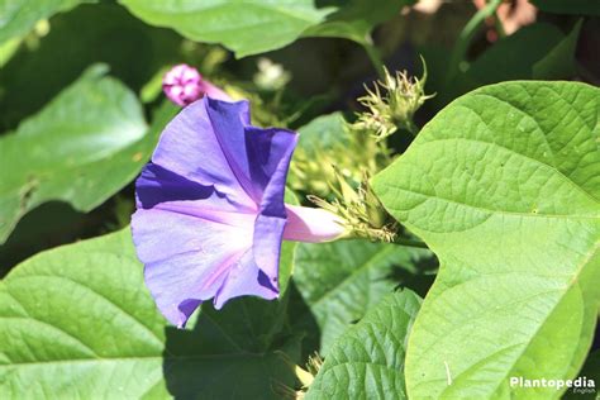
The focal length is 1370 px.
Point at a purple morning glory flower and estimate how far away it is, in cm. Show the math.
Position in the image: (218, 210)
Edges: (182, 324), (243, 101)
Span in the image = √((243 - 182)² + (324 - 101)²) = 231 px
Real span ≈ 7.0 cm
Distance = focal length · real span / span in the image = 1370 · 7.0 / 231 = 41.5 cm
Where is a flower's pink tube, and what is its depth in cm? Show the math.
Position in the image: (312, 225)
Edges: (287, 222), (344, 229)
Span in the image = √((344 - 287)² + (229 - 222)²) = 57 px
Real span ≈ 1.8 cm
Distance = focal length · real span / span in the image = 1370 · 1.8 / 57 = 43.3 cm
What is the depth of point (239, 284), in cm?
39.6
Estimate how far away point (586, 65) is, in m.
0.525
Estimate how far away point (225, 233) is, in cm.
42.1
